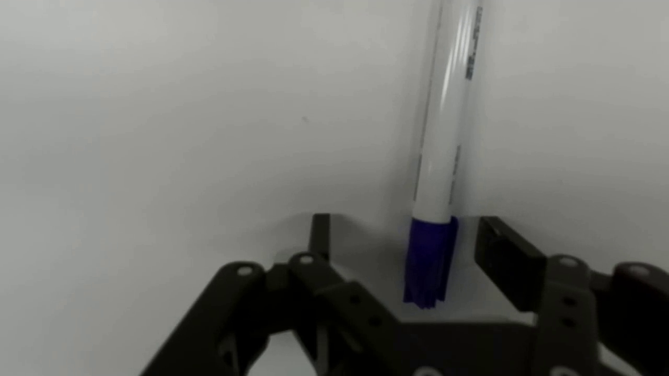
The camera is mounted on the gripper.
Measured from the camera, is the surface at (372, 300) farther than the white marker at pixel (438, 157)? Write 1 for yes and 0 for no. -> 0
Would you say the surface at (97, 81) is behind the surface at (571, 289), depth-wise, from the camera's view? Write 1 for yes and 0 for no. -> 1
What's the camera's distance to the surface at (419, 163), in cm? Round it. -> 16 cm.
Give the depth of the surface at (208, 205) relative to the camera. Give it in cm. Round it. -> 17 cm.
